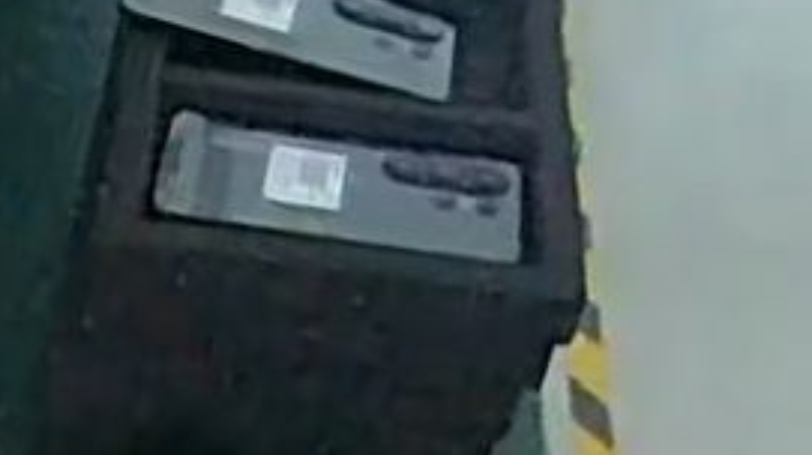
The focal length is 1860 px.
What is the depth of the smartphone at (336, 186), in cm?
88.0
